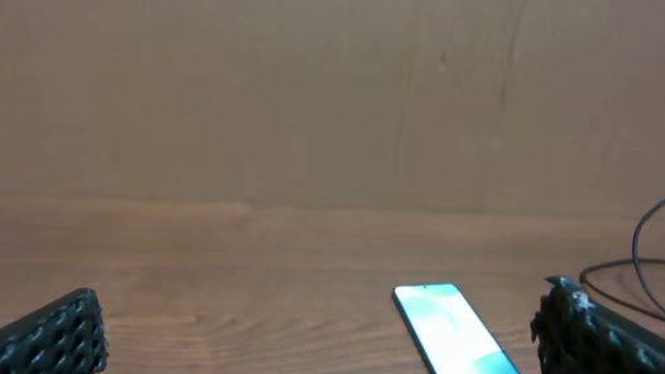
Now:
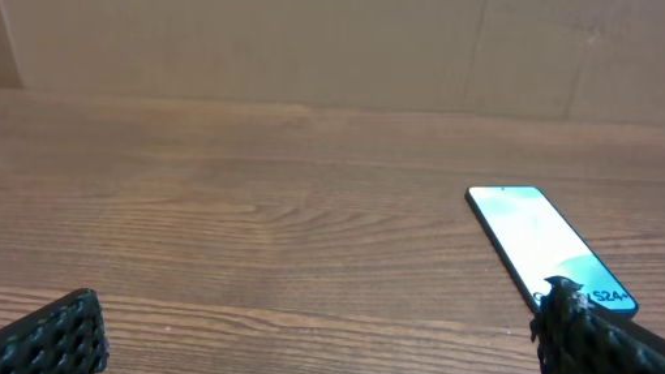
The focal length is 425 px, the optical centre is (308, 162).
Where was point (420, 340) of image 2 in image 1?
out of view
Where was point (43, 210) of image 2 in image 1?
out of view
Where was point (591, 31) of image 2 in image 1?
[492, 138]
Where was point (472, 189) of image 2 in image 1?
[398, 289]
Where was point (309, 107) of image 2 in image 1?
[250, 206]
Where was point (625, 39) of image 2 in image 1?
[520, 145]
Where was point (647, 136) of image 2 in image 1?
[547, 226]
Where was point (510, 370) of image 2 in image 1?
out of view
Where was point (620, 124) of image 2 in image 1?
[525, 215]
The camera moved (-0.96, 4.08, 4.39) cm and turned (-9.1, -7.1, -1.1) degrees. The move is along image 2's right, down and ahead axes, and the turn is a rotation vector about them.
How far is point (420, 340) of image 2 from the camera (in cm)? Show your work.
In image 1: out of view, so can't triangulate
Estimated depth ~ 28.2 cm
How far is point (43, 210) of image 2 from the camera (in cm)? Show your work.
In image 1: out of view, so can't triangulate
Estimated depth ~ 39.7 cm
